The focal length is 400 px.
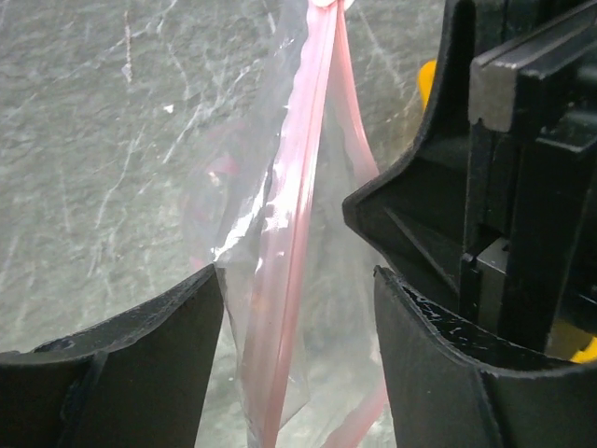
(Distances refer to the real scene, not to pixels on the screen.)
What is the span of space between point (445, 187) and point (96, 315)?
0.427 meters

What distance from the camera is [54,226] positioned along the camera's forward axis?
0.466 m

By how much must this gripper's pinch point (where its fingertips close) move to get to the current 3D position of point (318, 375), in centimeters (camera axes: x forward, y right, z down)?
(25.0, 2.0, 13.3)

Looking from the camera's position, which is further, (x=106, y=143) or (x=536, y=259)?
(x=106, y=143)

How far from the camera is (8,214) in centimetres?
47.5

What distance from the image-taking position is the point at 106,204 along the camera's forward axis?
465mm

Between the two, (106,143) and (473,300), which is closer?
(473,300)

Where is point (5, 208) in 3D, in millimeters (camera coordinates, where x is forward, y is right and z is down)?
(477, -340, -18)

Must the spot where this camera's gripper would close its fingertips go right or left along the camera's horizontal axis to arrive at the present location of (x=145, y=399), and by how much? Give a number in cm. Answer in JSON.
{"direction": "left", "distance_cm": 3.0}

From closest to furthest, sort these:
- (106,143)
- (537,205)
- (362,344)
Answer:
1. (537,205)
2. (362,344)
3. (106,143)

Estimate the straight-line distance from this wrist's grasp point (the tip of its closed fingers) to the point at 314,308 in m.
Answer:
0.275

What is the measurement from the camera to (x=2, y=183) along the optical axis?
48.5 cm

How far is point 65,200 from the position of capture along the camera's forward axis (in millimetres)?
472

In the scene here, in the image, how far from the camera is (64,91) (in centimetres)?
50.6

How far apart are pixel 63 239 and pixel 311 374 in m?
0.313

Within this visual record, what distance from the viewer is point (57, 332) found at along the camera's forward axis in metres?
0.437

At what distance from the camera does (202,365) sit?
11.9 centimetres

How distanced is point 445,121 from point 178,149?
1.373 ft

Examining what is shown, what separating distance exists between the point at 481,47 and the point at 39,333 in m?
0.504

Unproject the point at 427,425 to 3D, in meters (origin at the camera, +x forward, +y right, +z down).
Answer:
(0.076, 0.025, 0.039)

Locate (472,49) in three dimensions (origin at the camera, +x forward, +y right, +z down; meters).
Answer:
(0.076, 0.034, -0.034)

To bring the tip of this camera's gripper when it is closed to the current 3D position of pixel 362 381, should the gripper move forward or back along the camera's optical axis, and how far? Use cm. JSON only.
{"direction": "forward", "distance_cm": 24.5}

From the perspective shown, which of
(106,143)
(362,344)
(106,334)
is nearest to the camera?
(106,334)

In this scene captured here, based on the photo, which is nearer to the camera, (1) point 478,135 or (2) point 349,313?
(1) point 478,135

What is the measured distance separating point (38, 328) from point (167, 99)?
11.52 inches

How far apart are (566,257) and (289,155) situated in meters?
0.090

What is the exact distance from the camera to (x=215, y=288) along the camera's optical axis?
0.132 meters
